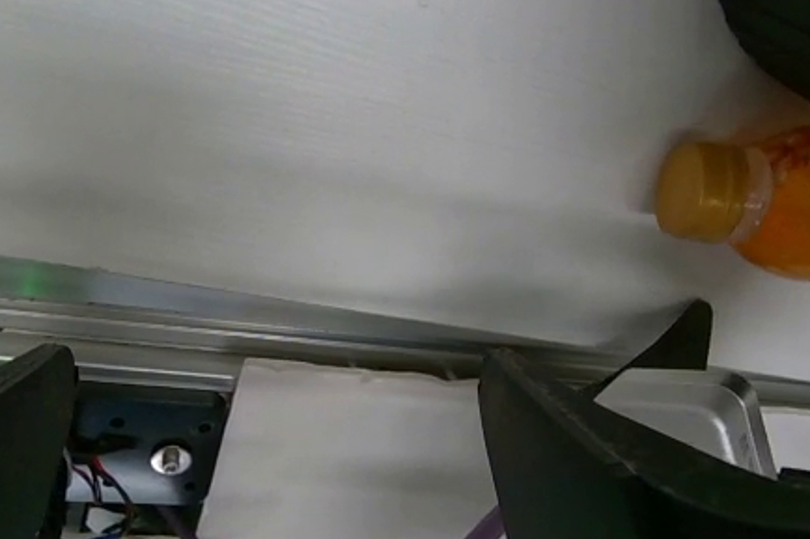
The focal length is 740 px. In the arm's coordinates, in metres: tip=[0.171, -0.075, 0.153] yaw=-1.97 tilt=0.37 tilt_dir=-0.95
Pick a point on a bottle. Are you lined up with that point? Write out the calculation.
Bottle: pixel (809, 200)
Spot straight below the gripper: (209, 120)
Gap right in the image ≈ 0.217 m
Gap up in the image ≈ -0.026 m
Image right, in the arm's axes = (cos(yaw), sin(yaw)) = (cos(-1.97), sin(-1.97)) = (-0.389, -0.921)
Image up, in the arm's axes = (-sin(yaw), cos(yaw)) = (0.921, -0.389)
Move = gap right × image right + gap up × image up = 0.217 × (-0.389, -0.921) + (-0.026) × (0.921, -0.389) = (-0.108, -0.190) m
Target = tip + move = (0.171, -0.075) + (-0.108, -0.190) = (0.063, -0.265) m
Length of the move = √((-0.108)² + (-0.190)²) = 0.219 m
Lined up (within 0.02 m)? 0.219 ≥ 0.02, so no
